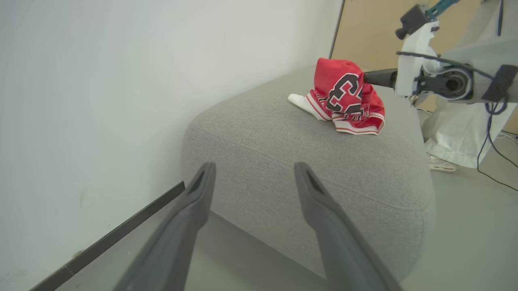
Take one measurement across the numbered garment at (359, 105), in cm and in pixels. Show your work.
Real size ≈ 16.3 cm
Edge pixels: (314, 78), (384, 121)
Size in the image = √((384 - 314)² + (121 - 78)²) = 82 px
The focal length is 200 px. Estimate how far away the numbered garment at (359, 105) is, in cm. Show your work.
Depth = focal length · real size / size in the image = 200 · 16.3 / 82 = 39.8 cm
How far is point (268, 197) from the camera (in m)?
0.37
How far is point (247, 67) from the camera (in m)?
0.75
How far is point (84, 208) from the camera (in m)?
0.43
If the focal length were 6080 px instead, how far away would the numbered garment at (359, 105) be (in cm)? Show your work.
Depth = focal length · real size / size in the image = 6080 · 16.3 / 82 = 1208.6 cm
